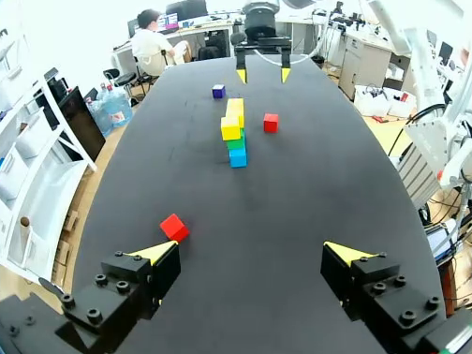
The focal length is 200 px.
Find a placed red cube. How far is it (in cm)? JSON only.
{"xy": [172, 225], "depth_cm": 27.8}
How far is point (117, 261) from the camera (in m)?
0.066
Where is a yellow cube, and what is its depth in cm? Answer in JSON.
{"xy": [228, 124], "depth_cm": 32.6}
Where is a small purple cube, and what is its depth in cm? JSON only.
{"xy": [218, 91], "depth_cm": 53.8}
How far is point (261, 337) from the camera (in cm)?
19.3
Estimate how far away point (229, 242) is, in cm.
28.7
